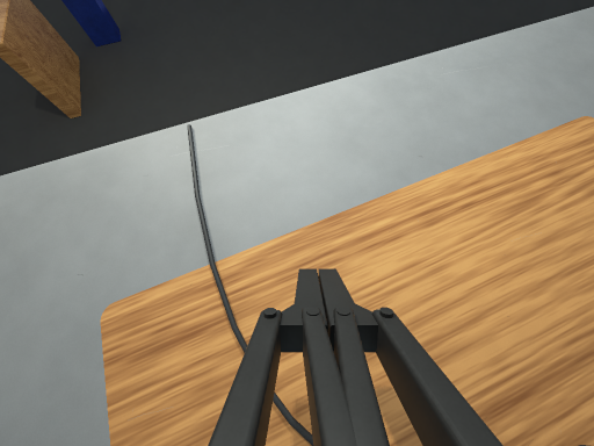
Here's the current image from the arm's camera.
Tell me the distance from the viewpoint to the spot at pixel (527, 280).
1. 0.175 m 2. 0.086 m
1
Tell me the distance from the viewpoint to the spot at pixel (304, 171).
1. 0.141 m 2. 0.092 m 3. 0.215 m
3
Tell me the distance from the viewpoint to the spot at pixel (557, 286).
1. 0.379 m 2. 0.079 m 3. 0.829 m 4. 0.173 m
4
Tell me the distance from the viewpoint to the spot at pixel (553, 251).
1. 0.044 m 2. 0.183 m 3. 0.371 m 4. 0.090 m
2
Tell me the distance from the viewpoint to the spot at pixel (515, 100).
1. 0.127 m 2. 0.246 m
2
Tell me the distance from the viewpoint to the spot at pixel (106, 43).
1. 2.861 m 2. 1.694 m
2
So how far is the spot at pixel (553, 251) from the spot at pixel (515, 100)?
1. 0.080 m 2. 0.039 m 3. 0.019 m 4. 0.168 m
4
